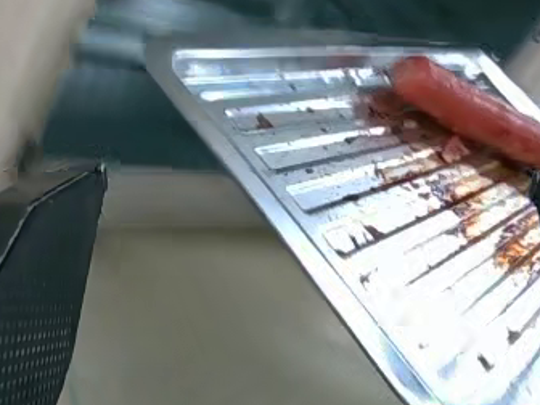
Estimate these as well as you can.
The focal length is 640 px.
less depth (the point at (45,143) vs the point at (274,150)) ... the point at (274,150)
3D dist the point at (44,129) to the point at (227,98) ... 0.08 m
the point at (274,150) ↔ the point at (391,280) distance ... 0.05 m
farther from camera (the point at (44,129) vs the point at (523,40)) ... the point at (523,40)
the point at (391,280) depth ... 0.17 m
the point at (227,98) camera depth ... 0.19 m
